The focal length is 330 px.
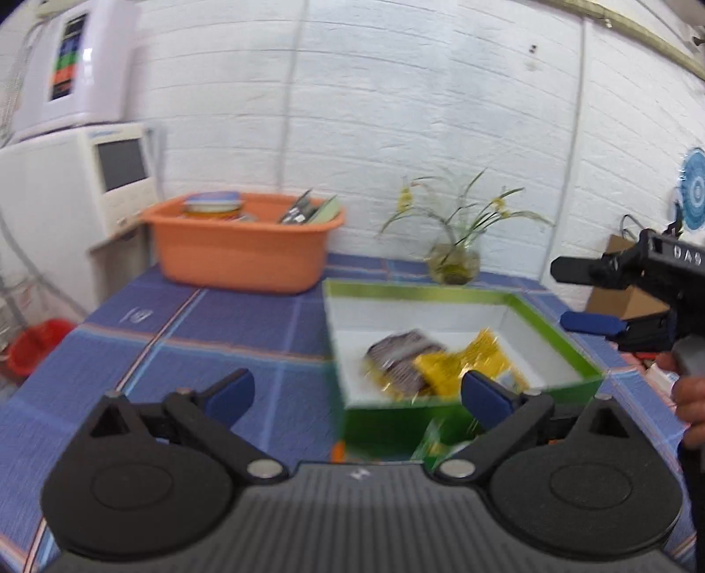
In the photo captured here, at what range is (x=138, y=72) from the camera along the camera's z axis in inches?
19.02

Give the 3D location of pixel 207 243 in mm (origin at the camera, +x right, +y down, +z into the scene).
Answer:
(-215, -69, 413)

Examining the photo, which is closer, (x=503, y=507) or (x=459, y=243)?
(x=503, y=507)

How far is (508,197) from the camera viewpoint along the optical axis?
2.184 feet

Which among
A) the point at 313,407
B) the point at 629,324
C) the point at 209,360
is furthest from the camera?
the point at 209,360

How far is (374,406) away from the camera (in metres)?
0.209

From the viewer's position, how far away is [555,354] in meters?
0.347

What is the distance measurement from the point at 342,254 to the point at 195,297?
33.9 centimetres

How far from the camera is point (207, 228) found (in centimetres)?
39.9

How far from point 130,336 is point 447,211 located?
603 mm

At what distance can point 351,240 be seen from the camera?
69.3 centimetres

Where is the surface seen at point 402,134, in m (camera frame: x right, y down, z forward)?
(0.078, -0.320, 0.605)

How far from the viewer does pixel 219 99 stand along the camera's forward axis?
0.546 m

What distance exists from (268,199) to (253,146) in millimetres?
118

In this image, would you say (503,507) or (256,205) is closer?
(503,507)

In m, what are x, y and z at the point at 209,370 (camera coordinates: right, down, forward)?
(-0.158, 0.079, 0.305)

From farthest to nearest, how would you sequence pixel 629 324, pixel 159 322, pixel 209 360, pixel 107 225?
pixel 107 225, pixel 159 322, pixel 209 360, pixel 629 324

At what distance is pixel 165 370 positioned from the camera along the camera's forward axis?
28.9 centimetres

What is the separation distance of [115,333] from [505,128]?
78.9cm

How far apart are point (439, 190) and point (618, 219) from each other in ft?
1.807

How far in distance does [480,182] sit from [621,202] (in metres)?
0.459

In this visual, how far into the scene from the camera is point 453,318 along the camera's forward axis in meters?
0.437

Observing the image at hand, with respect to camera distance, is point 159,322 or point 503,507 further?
point 159,322
